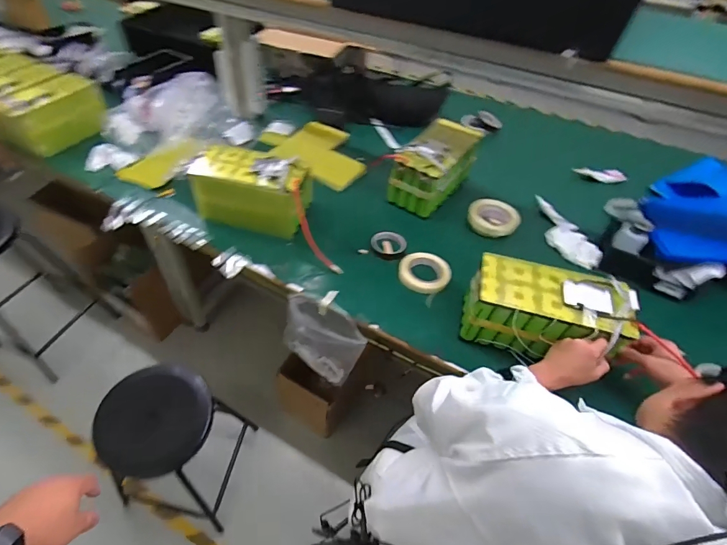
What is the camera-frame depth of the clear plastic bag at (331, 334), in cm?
98.6
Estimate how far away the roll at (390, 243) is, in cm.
97.8
